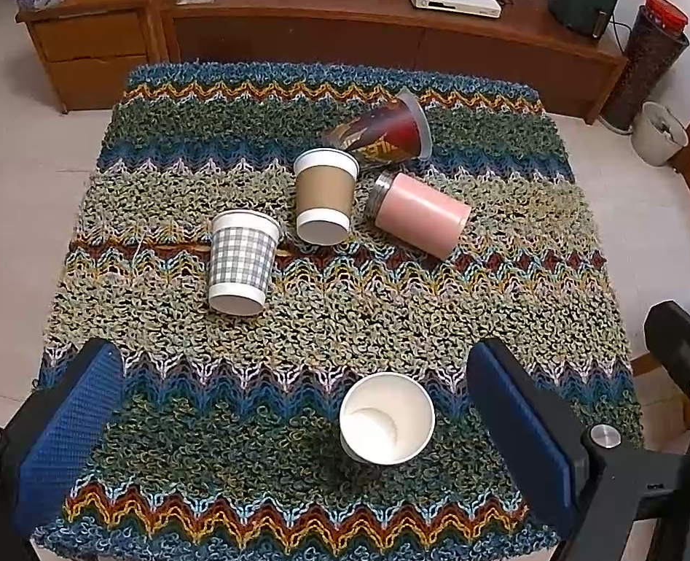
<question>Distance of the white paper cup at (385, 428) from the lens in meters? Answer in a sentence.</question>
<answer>The z-distance from the camera to the white paper cup at (385, 428) is 0.333 m.</answer>
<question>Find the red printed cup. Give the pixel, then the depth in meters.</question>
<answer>(382, 130), 0.485 m</answer>
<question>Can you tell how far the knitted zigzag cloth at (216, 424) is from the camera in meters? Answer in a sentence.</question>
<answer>The camera's distance to the knitted zigzag cloth at (216, 424) comes out to 0.388 m.</answer>
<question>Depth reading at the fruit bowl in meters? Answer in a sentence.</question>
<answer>I can't find the fruit bowl in this picture.</answer>
